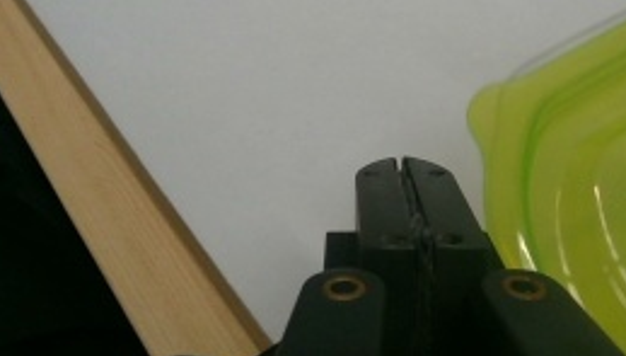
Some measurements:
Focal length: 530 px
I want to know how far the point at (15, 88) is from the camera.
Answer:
about 23.3 cm
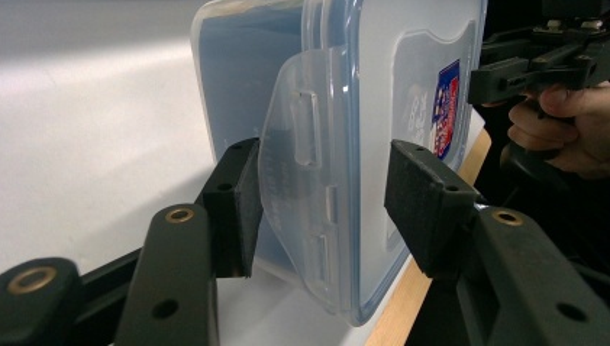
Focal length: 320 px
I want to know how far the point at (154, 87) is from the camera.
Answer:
about 18.4 cm
